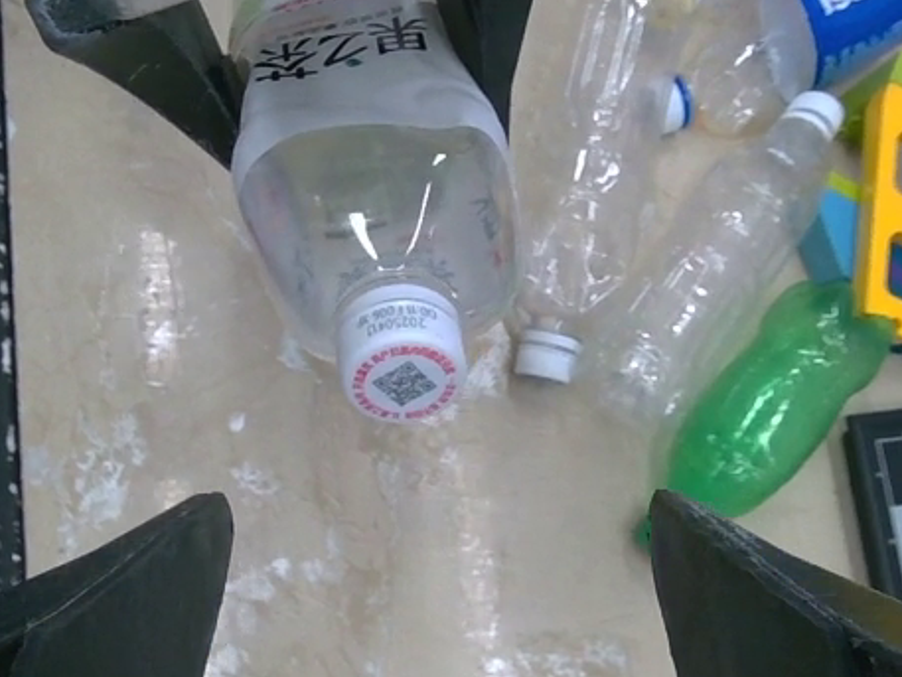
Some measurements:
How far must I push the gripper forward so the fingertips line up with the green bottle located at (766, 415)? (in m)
0.159 m
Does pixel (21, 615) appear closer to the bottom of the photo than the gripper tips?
Yes
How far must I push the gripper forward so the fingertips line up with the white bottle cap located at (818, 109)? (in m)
0.312 m
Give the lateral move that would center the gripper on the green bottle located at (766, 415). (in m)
Right by 0.156 m
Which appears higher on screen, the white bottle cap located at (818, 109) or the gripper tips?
The white bottle cap located at (818, 109)
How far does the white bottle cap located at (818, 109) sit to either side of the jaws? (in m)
Right by 0.201 m
